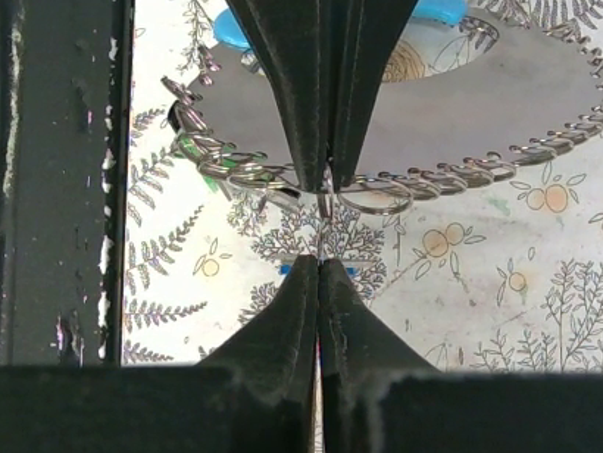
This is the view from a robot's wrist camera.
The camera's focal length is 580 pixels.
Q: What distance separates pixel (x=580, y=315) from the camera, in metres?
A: 0.260 metres
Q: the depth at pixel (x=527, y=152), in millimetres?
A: 177 millimetres
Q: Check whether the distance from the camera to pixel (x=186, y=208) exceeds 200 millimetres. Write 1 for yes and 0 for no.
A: 1
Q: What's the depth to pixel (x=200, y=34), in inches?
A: 10.1 inches
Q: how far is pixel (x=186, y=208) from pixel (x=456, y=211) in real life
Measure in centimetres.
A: 12.1 centimetres
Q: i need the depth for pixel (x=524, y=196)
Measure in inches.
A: 10.2 inches
